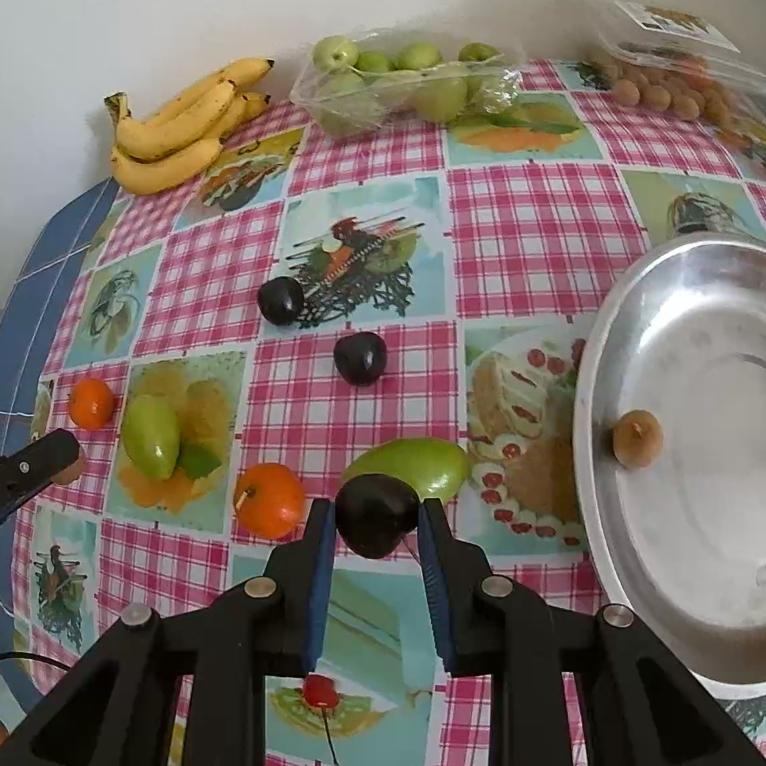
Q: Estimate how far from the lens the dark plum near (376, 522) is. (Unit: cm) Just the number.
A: 12.3
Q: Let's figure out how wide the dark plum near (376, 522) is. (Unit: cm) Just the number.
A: 2.6
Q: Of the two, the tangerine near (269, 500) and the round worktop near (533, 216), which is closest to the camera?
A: tangerine
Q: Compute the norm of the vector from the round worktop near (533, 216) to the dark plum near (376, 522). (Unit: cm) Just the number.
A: 20.7
